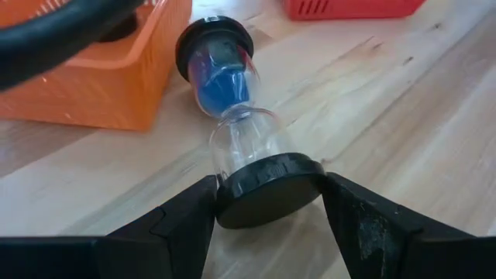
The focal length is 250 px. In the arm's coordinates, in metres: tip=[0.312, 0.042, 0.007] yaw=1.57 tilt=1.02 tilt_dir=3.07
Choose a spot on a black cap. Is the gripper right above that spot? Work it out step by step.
Black cap: at (271, 187)
Where the gripper would land: (272, 185)
Gap right in the image ≈ -0.004 m
Gap up in the image ≈ -0.010 m
Image right, in the arm's axes = (cos(yaw), sin(yaw)) = (cos(1.57), sin(1.57)) = (0.001, 1.000)
Image up, in the arm's axes = (-sin(yaw), cos(yaw)) = (-1.000, 0.001)
Move = gap right × image right + gap up × image up = -0.004 × (0.001, 1.000) + (-0.010) × (-1.000, 0.001) = (0.010, -0.004) m
New position = tip + move = (0.312, 0.042) + (0.010, -0.004) = (0.322, 0.038) m
Distance to move = √(0.010² + (-0.004)²) = 0.011 m
Lined up (within 0.02 m)? 0.011 < 0.02, so yes
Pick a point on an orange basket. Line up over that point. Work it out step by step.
Orange basket: at (101, 91)
Where the gripper would land: (272, 185)
Gap right in the image ≈ -0.080 m
Gap up in the image ≈ 0.035 m
Image right, in the arm's axes = (cos(yaw), sin(yaw)) = (cos(1.57), sin(1.57)) = (0.001, 1.000)
Image up, in the arm's axes = (-sin(yaw), cos(yaw)) = (-1.000, 0.001)
Move = gap right × image right + gap up × image up = -0.080 × (0.001, 1.000) + 0.035 × (-1.000, 0.001) = (-0.035, -0.080) m
New position = tip + move = (0.312, 0.042) + (-0.035, -0.080) = (0.277, -0.038) m
Distance to move = √((-0.035)² + (-0.080)²) = 0.087 m
Lined up to begin with (within 0.02 m)? 0.087 ≥ 0.02, so no
